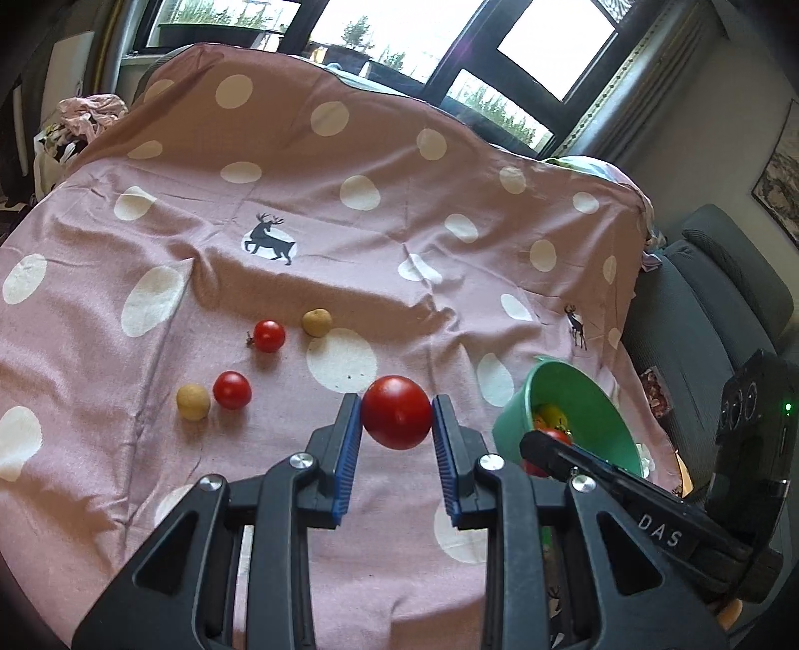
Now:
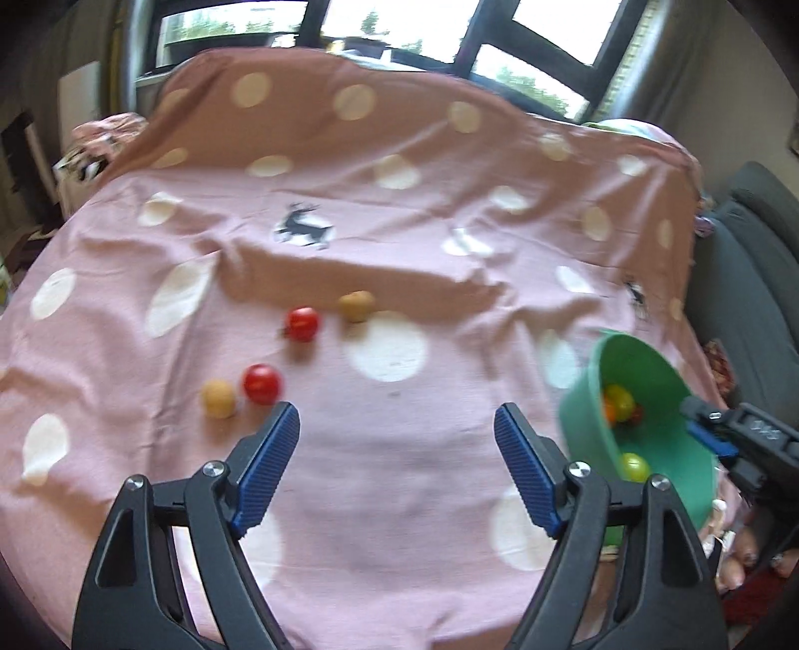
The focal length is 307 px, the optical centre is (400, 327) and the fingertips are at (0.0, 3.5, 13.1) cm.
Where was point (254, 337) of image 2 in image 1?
[223, 345]
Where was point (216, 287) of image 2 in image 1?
[189, 293]
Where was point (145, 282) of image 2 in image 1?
[119, 280]
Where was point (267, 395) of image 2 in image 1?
[235, 401]
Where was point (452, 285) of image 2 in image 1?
[403, 309]
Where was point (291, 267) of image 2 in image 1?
[260, 281]
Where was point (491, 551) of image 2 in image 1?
[435, 545]
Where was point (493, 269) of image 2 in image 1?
[442, 295]
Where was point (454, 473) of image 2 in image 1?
[400, 477]
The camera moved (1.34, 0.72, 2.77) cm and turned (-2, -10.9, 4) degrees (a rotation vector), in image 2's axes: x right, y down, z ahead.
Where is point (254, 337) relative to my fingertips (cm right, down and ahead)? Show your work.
Same point in image 1: (223, 345)
Lens distortion: too large to triangulate
Depth by eye: about 22.4 cm
Right of the camera: about -11.5 cm
Down from the camera: about 0.8 cm
From the fingertips = (right, down, depth) - fingertips = (-11.5, 0.8, 22.4) - (0.0, 3.5, 13.1) = (-11.5, -2.7, 9.3) cm
Between the fingers? no
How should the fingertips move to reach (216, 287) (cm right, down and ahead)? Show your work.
Same point in image 1: (189, 293)
Lens distortion: too large to triangulate
Depth by eye: about 22.2 cm
Right of the camera: about -15.3 cm
Down from the camera: about -3.3 cm
From the fingertips = (right, down, depth) - fingertips = (-15.3, -3.3, 22.2) - (0.0, 3.5, 13.1) = (-15.3, -6.8, 9.1) cm
Between the fingers? no
